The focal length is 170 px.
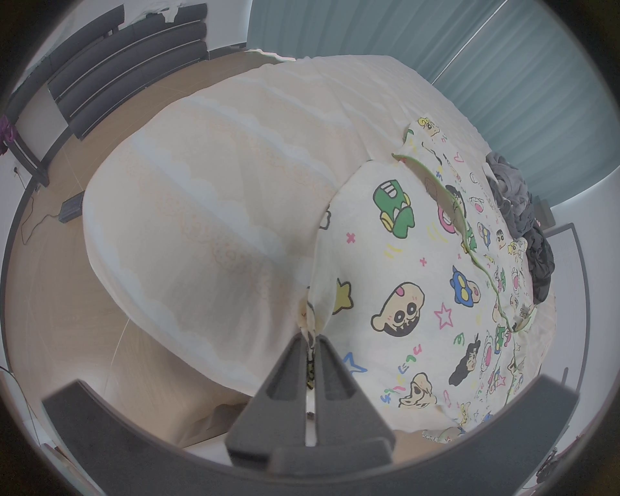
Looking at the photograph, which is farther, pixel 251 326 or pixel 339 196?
pixel 339 196

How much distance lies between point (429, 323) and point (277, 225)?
0.472ft

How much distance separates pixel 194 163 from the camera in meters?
0.104

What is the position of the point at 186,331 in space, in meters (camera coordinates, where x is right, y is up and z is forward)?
(-0.074, -0.050, 0.081)

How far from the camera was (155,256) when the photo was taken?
0.082 m

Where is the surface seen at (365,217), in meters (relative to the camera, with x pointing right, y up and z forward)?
(0.040, 0.022, 0.114)

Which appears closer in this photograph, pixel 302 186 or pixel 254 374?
pixel 254 374

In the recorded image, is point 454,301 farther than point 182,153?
Yes

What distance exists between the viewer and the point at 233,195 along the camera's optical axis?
10.5 centimetres

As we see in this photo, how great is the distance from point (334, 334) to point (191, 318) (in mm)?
88

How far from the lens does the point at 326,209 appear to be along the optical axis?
0.121m

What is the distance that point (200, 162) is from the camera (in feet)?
0.345

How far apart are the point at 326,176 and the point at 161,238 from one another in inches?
5.06

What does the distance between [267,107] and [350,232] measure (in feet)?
0.525

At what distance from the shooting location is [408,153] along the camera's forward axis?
6.76 inches

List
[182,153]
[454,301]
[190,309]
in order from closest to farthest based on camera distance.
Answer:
1. [190,309]
2. [182,153]
3. [454,301]

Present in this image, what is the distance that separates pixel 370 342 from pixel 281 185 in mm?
128

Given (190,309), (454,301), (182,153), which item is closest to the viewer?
(190,309)

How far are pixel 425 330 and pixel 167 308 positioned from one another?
18.8 cm

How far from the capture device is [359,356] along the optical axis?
9.8cm

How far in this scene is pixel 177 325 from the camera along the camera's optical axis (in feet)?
0.262

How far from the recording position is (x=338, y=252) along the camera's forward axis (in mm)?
105

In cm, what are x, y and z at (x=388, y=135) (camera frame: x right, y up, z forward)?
(10.6, 15.2, 18.7)
